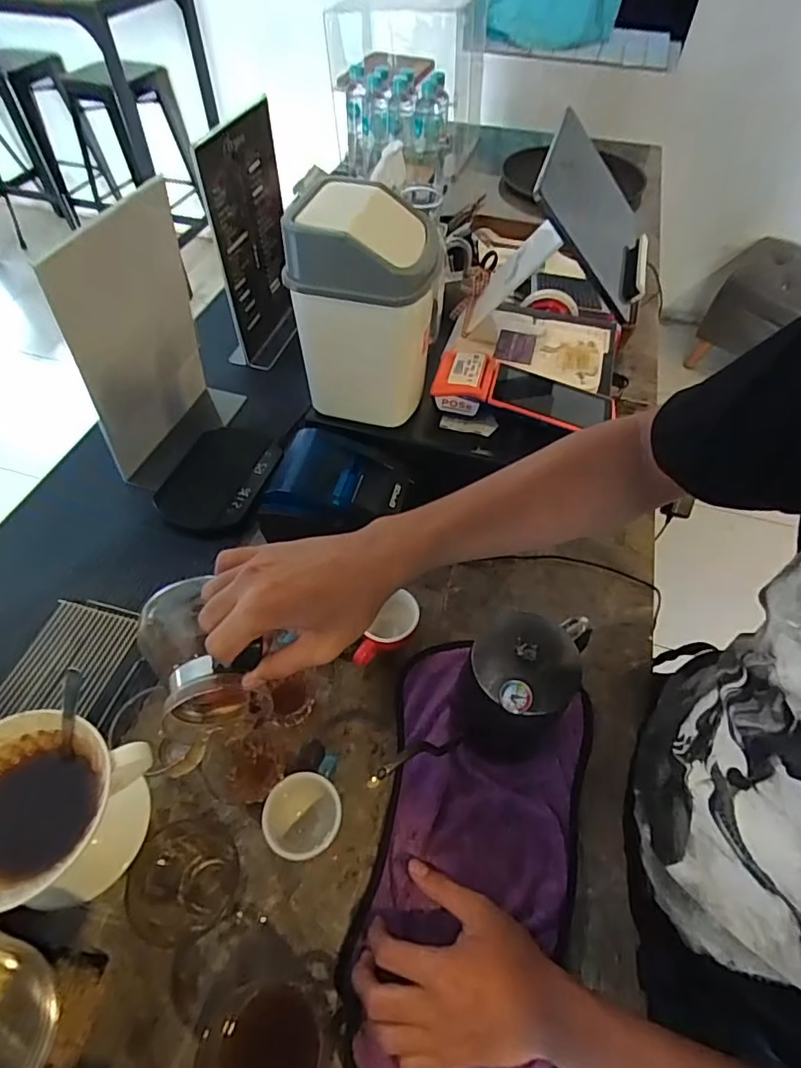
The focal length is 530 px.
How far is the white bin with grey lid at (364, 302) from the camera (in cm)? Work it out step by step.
Edges: (366, 179), (366, 425)
True span ≈ 26.7 cm
Apparent span = 425 − 179 = 246 px
Depth = focal length × true span ÷ apparent span = 530 × 26.7 ÷ 246 = 57.5 cm
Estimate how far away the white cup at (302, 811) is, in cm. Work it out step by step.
Edges: (301, 772), (301, 862)
True span ≈ 7.6 cm
Apparent span = 862 − 772 = 90 px
Depth = focal length × true span ÷ apparent span = 530 × 7.6 ÷ 90 = 44.8 cm
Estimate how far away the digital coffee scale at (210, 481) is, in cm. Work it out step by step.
Edges: (259, 432), (181, 530)
True span ≈ 16.2 cm
Apparent span = √((259 − 181)² + (530 − 432)²) = 125 px
Depth = focal length × true span ÷ apparent span = 530 × 16.2 ÷ 125 = 68.7 cm
